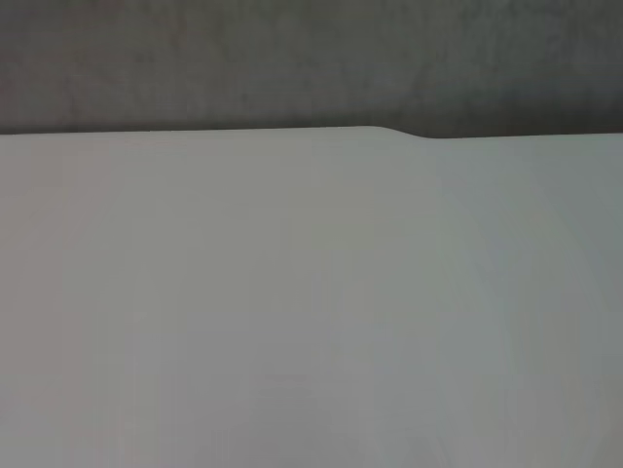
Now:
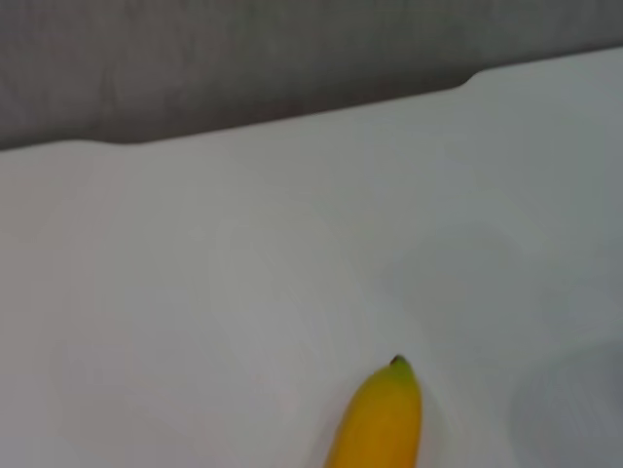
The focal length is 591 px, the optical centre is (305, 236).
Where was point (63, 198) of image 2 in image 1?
[367, 176]
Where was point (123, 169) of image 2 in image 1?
[418, 158]
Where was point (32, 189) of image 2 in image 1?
[341, 164]
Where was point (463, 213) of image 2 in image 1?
out of view
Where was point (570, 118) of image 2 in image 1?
out of view
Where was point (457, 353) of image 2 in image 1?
out of view
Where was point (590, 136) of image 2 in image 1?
out of view
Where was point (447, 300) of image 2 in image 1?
out of view
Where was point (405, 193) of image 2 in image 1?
out of view
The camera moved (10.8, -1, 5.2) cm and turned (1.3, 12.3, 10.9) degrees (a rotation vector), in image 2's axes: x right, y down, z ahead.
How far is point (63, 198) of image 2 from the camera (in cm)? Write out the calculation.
In image 1: (367, 176)
Lens distortion: small
With the camera's turn undone = (367, 176) rotated by (-1.3, -12.3, -10.9) degrees = (229, 191)
Disparity in x = 229 − 63 = 166 px
Pixels from centre = 229 − 305 = -76 px
Depth = (focal length × move right − pixels from centre × move ahead) ÷ disparity = (591 × 10.8 − (-76) × 5.2) ÷ 166 = (6382.8 − (-395.2)) ÷ 166 = 6778 ÷ 166 = 40.8 cm
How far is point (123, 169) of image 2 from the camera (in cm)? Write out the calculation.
In image 1: (418, 158)
Lens distortion: small
With the camera's turn undone = (418, 158) rotated by (-1.3, -12.3, -10.9) degrees = (275, 165)
Disparity in x = 275 − 123 = 152 px
Pixels from centre = 275 − 305 = -30 px
Depth = (focal length × move right − pixels from centre × move ahead) ÷ disparity = (591 × 10.8 − (-30) × 5.2) ÷ 152 = (6382.8 − (-156)) ÷ 152 = 6538.8 ÷ 152 = 43.0 cm
